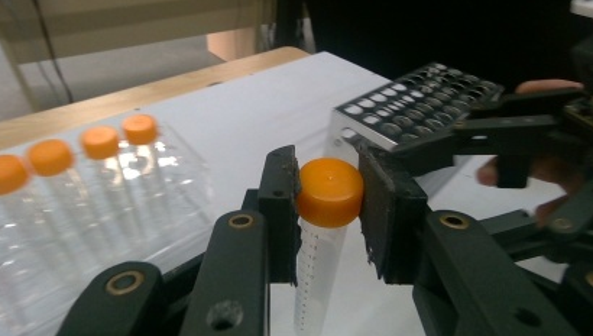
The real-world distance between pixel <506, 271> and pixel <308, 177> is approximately 6cm.
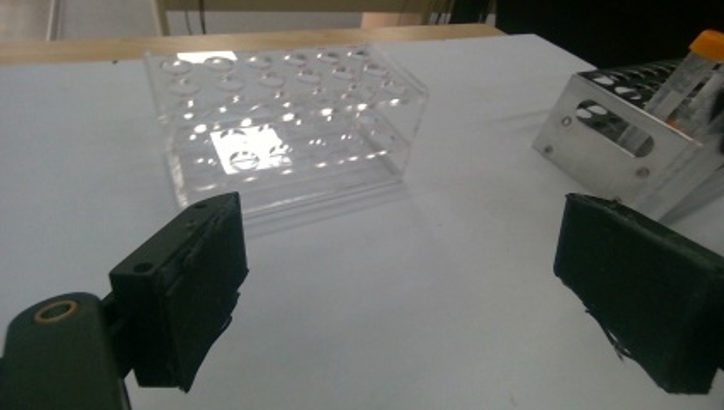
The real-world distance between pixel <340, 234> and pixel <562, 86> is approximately 40cm.
